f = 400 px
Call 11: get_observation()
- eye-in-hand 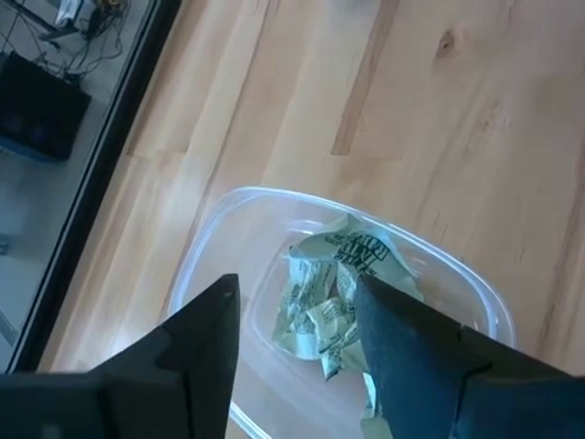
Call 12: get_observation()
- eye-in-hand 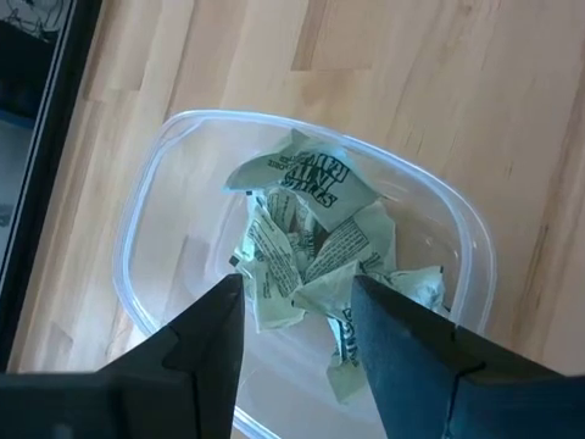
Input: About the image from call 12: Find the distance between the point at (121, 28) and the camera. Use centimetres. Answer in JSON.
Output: {"value_cm": 29.6}
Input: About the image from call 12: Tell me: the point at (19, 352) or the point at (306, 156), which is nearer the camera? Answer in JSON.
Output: {"value": "point at (306, 156)"}
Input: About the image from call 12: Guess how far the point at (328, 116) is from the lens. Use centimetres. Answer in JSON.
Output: {"value_cm": 17.7}
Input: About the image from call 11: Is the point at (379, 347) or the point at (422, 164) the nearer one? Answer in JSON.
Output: {"value": "point at (379, 347)"}
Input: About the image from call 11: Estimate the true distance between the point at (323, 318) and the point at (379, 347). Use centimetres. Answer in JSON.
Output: {"value_cm": 9.9}
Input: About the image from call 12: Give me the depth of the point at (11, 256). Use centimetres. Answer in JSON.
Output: {"value_cm": 31.4}
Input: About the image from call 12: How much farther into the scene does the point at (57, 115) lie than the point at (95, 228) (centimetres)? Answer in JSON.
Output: {"value_cm": 5.4}
